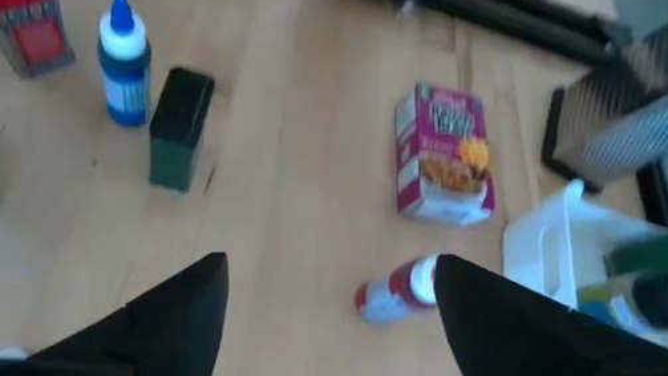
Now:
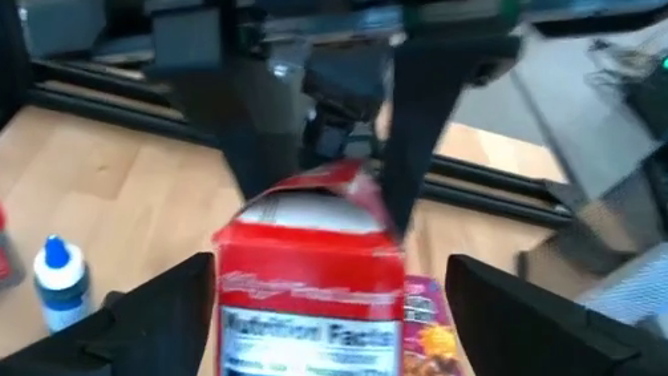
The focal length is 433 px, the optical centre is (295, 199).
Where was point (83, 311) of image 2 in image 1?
[144, 90]
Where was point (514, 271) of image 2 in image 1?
[548, 106]
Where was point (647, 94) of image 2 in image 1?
out of view
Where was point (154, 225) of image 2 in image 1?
[197, 21]
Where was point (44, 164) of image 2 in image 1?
out of view
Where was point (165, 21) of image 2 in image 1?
out of view
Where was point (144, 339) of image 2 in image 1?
on the gripper
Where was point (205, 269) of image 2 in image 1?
on the gripper
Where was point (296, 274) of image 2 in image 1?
out of view
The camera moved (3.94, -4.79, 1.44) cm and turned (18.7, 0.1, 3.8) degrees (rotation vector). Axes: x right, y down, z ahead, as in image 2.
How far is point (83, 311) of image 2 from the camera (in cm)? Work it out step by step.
Match in image 1: (144, 90)
Lens distortion: small
With the camera's turn undone = (144, 90) rotated by (-18.7, -0.1, -3.8) degrees = (145, 243)
Shift in y = 243 - 311 = -68 px
Pixels from centre = 243 - 199 = 44 px
Depth = (focal length * move down - pixels from centre * move ahead) / shift = (433 * (-4.79) - 44 * 1.44) / (-68) = (-2074.07 - 63.36) / (-68) = -2137.43 / (-68) = 31.4 cm
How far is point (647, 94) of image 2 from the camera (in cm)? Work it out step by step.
Match in image 1: out of view, so can't triangulate
Estimated depth ~ 304.6 cm
